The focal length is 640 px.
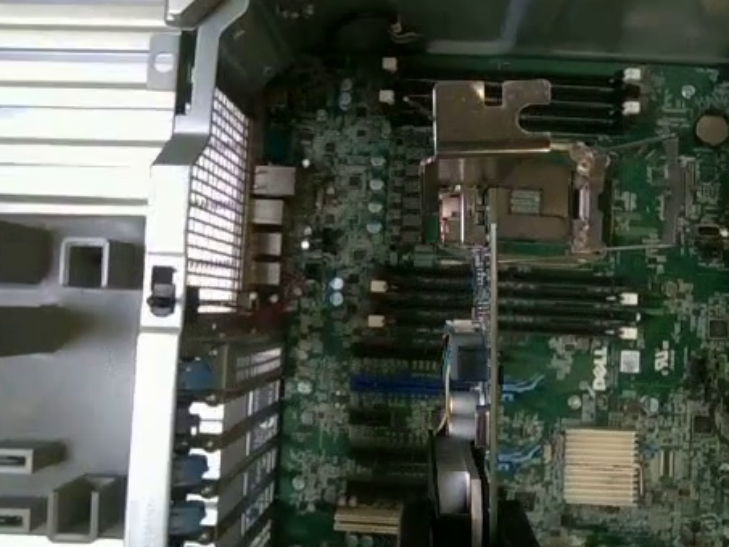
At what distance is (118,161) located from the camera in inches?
17.34

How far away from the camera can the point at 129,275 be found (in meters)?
0.41

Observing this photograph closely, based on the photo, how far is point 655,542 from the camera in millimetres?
364

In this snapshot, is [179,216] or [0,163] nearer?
[179,216]

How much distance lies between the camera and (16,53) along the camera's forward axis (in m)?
0.45

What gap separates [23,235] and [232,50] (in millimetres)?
212

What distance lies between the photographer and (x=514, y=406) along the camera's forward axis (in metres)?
0.38

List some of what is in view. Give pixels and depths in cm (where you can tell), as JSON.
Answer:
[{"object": "card", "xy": [493, 349]}, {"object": "CPU socket", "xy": [518, 197], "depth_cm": 38.6}]

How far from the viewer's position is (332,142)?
0.40 meters

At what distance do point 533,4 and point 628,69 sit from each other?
8.5cm

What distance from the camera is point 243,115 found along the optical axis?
348 mm

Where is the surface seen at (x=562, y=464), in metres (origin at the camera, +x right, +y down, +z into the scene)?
(0.119, 0.115, 0.373)

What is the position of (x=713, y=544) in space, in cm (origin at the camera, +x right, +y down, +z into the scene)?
(20.8, 16.2, 36.0)

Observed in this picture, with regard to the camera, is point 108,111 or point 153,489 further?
point 108,111

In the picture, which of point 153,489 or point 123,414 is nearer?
point 153,489

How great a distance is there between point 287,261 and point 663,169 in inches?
9.42

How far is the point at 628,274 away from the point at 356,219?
0.17m

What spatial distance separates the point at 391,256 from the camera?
39.2 centimetres
